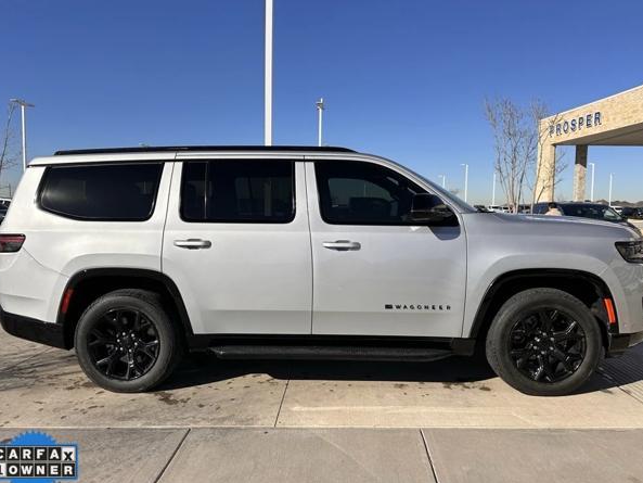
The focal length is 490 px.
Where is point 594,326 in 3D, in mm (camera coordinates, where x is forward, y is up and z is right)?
(3816, -662, 2141)

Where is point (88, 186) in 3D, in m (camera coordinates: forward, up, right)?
(4.14, 0.46, -1.95)

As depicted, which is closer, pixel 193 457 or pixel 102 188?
pixel 193 457

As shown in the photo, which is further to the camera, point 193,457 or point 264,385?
point 264,385

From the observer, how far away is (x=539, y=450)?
3151 mm

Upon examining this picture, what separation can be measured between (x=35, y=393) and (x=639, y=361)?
18.5ft

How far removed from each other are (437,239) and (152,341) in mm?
2477

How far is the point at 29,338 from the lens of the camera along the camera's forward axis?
4.17 m

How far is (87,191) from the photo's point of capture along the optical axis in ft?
13.6

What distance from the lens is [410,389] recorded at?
13.7ft

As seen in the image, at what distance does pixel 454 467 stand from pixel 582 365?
1630 millimetres

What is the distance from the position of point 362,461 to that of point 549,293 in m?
2.01

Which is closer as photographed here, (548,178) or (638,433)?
(638,433)

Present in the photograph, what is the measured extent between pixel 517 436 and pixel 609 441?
1.99 feet

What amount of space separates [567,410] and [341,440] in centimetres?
182

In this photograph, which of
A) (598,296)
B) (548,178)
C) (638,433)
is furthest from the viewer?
(548,178)

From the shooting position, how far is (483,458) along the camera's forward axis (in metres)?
3.06

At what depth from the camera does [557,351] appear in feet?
12.8

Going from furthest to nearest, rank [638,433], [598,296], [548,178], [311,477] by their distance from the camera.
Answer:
[548,178]
[598,296]
[638,433]
[311,477]

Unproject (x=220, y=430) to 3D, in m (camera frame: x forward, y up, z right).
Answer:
(3.45, -1.32, -0.70)

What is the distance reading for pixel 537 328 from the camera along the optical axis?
12.9 feet

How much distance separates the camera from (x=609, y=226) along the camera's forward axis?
402 cm

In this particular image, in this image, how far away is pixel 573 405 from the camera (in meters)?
3.84
